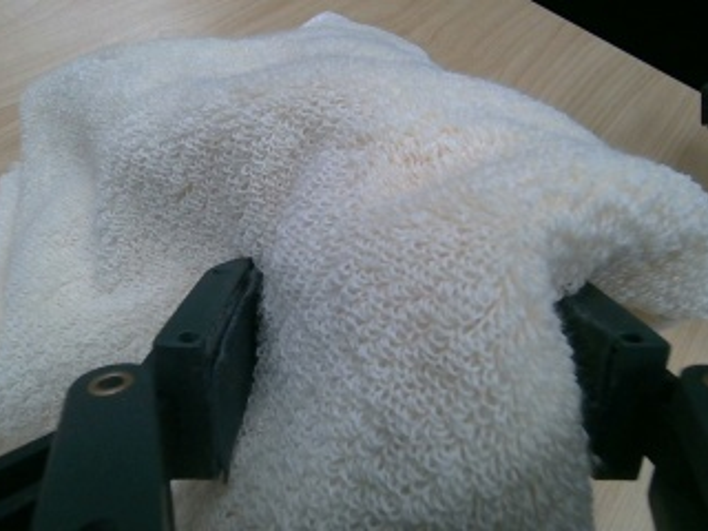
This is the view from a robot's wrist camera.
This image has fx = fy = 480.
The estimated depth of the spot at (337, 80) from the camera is 10.1cm.
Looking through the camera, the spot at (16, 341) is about 12.2cm away.
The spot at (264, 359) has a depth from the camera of 8.7cm.
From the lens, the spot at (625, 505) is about 17.6cm away.
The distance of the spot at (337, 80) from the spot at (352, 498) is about 7.9cm.
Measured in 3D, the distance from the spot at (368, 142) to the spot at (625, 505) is 16.8cm.
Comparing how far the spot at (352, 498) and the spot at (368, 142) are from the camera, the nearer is the spot at (352, 498).
